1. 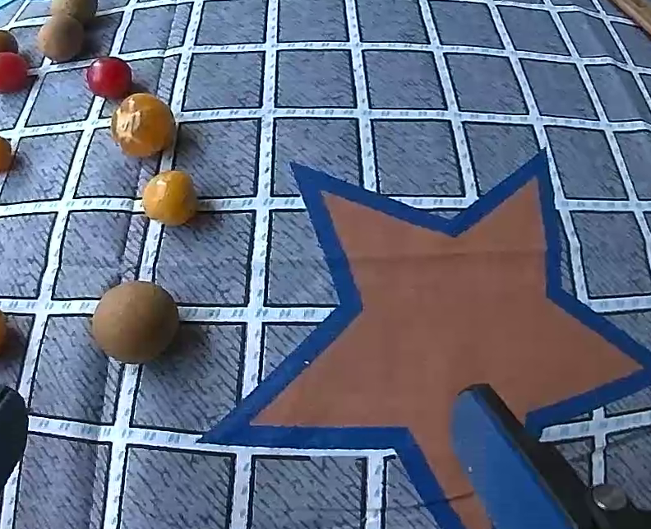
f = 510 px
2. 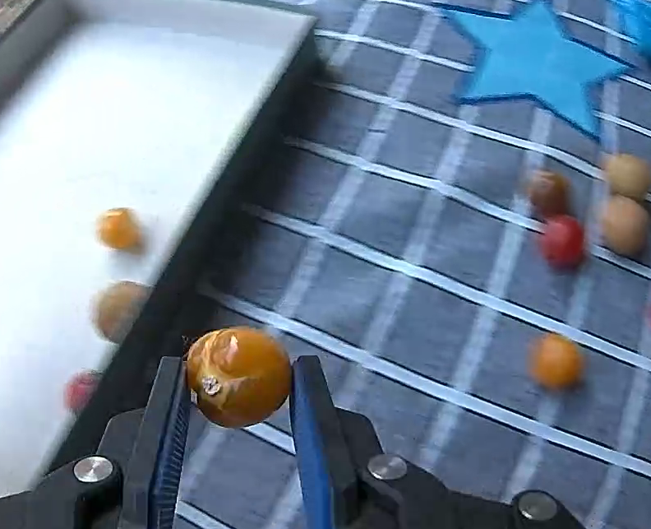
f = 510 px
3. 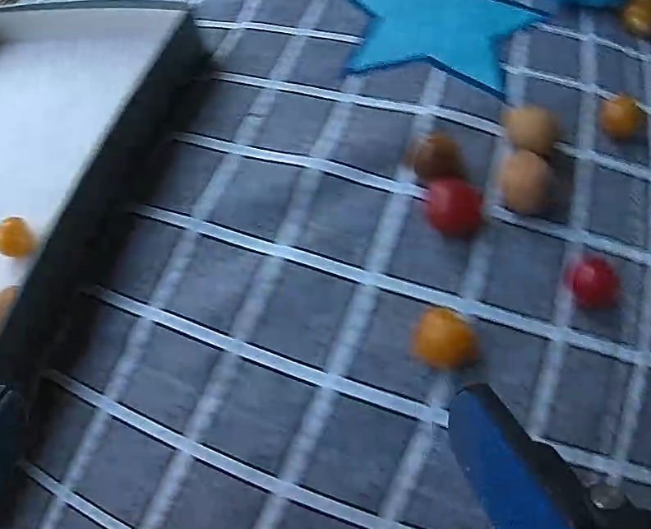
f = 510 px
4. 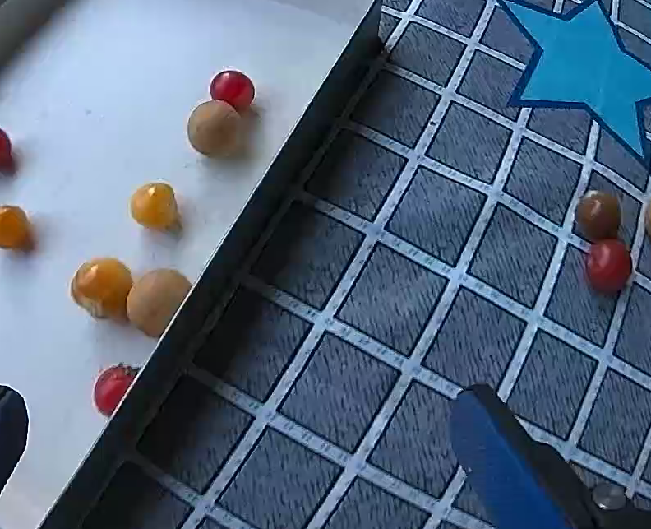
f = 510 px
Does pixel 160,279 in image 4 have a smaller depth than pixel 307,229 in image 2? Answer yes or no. Yes
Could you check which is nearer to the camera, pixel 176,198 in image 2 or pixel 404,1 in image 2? pixel 176,198 in image 2
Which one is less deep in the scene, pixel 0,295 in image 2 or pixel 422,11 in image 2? pixel 0,295 in image 2
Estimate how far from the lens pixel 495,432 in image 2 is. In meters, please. 0.183
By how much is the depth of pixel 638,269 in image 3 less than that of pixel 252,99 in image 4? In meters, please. 0.047
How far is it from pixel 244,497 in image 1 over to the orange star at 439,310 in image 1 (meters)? 0.086
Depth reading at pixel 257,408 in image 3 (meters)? 0.181
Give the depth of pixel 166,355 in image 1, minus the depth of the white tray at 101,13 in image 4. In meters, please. -0.099
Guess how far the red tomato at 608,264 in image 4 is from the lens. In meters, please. 0.192
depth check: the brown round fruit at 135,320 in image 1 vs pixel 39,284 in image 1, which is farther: pixel 39,284 in image 1
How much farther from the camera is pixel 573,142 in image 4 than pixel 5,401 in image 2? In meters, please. 0.039
